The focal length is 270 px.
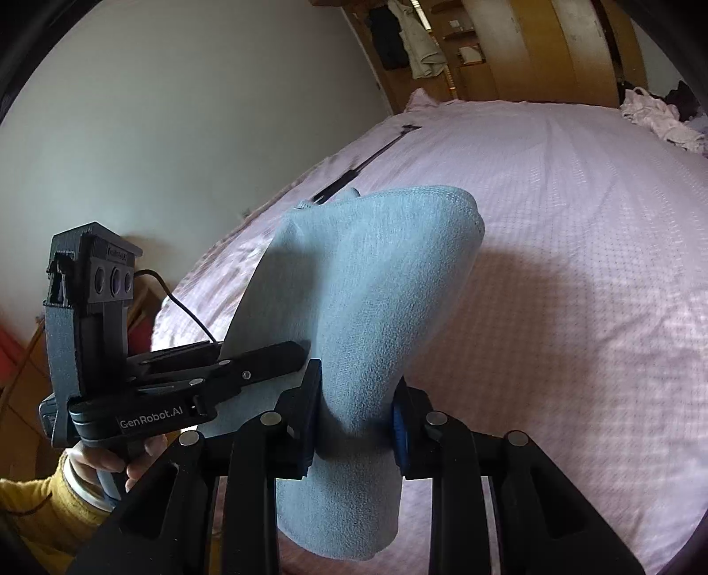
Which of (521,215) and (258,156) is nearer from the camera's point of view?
(521,215)

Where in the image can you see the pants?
(376, 274)

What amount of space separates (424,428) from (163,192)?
1691 mm

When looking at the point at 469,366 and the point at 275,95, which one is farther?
the point at 275,95

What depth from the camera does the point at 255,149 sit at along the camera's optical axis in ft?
5.20

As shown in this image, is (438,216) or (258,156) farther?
(258,156)

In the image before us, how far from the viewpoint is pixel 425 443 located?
0.223 ft

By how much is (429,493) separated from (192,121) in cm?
192.5

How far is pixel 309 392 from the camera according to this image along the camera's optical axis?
0.09m

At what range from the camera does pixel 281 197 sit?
0.77m

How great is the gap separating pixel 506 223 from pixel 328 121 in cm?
229.9

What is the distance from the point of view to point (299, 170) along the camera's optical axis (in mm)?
1911

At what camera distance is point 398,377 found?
0.304 feet

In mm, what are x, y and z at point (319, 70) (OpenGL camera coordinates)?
(-341, 2094, -1843)

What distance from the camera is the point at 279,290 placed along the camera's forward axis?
0.17 meters

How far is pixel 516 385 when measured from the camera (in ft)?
0.63

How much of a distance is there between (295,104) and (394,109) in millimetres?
1511

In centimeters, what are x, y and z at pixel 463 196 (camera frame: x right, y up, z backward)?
(5.2, 4.9, -11.9)
